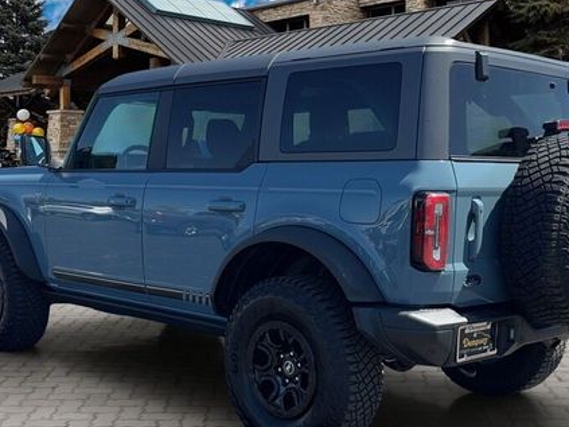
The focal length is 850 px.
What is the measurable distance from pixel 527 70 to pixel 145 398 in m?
3.03

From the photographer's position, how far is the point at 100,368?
6146mm

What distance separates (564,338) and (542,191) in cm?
105

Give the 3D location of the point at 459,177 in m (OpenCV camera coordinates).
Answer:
(0.80, -0.17, 3.87)

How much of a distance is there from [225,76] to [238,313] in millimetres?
1419

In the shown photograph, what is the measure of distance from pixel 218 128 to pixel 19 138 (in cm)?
206

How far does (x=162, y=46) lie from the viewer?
2225 centimetres

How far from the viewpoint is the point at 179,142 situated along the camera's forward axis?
513 cm

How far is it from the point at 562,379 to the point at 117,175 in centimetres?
331

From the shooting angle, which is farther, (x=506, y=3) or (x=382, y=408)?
(x=506, y=3)

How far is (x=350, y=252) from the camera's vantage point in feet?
13.1

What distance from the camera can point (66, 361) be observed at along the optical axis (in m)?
6.34

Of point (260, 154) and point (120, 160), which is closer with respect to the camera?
point (260, 154)

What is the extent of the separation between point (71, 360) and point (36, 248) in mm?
899

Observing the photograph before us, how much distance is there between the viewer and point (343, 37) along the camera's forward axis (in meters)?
22.1

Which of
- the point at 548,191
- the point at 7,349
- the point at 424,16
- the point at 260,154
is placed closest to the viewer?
the point at 548,191

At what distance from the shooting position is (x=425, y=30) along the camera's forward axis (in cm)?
2037

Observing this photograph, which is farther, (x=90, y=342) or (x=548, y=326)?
(x=90, y=342)

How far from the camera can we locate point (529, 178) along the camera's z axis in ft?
13.0

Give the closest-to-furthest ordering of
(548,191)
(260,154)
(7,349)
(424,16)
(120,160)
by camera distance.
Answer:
(548,191), (260,154), (120,160), (7,349), (424,16)

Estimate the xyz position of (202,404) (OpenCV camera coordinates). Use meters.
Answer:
(-0.50, 1.17, 5.26)

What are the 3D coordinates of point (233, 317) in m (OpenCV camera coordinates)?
(-0.26, 0.53, 4.42)

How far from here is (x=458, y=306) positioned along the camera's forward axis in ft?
12.9
